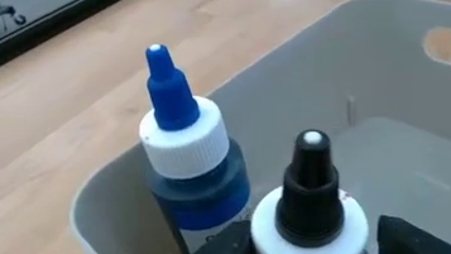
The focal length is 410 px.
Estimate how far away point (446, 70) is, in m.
0.223
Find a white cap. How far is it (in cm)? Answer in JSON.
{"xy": [186, 152], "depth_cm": 13.0}
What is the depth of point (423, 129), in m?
0.253
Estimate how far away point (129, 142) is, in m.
0.297
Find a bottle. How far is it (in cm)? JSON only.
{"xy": [197, 173], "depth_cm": 13.4}
